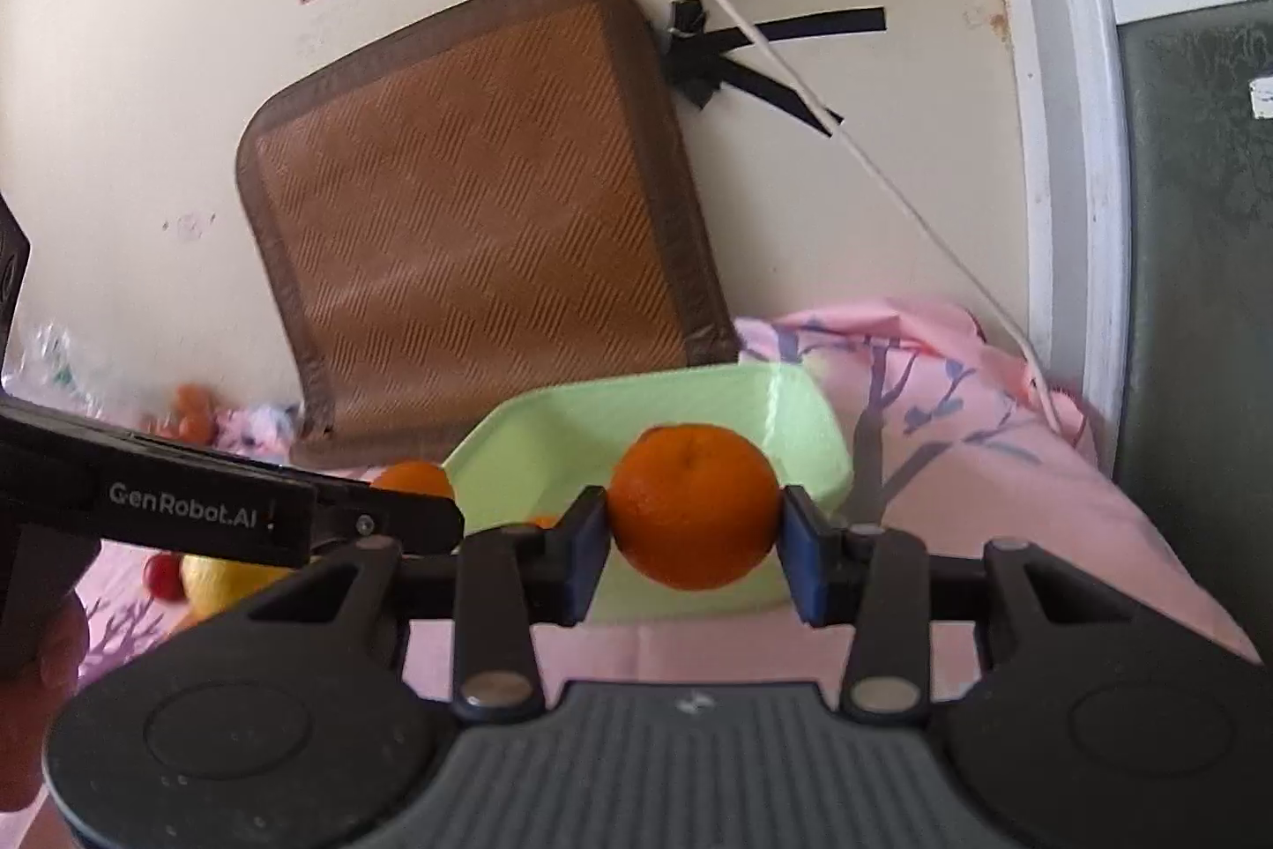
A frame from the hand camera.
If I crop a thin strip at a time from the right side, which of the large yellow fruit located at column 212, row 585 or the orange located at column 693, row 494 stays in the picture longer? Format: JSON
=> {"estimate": "the large yellow fruit"}
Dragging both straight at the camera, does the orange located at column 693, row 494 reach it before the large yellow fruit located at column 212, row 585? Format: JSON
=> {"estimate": "yes"}
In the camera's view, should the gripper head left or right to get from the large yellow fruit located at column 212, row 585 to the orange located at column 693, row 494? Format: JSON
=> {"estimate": "right"}
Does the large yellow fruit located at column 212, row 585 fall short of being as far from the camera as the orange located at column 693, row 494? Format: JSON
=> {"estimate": "no"}
